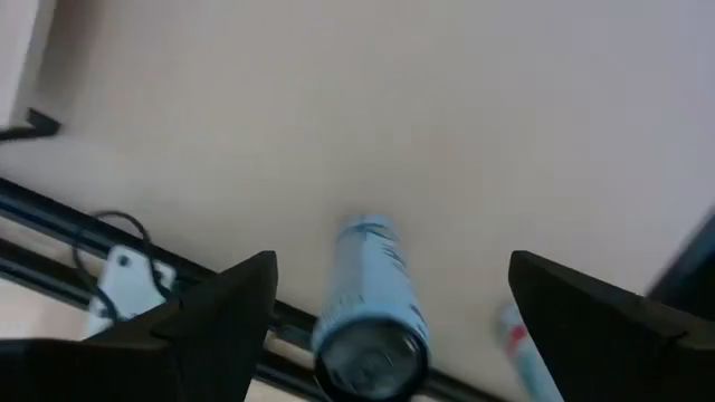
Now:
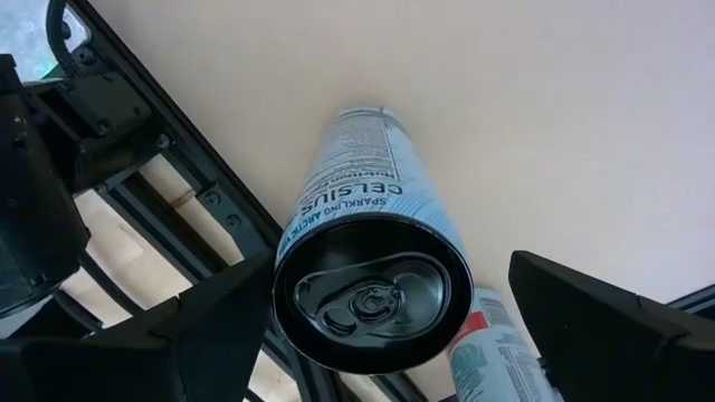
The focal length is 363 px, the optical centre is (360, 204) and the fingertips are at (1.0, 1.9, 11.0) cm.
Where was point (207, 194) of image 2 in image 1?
[282, 331]
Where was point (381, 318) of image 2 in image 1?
[381, 375]
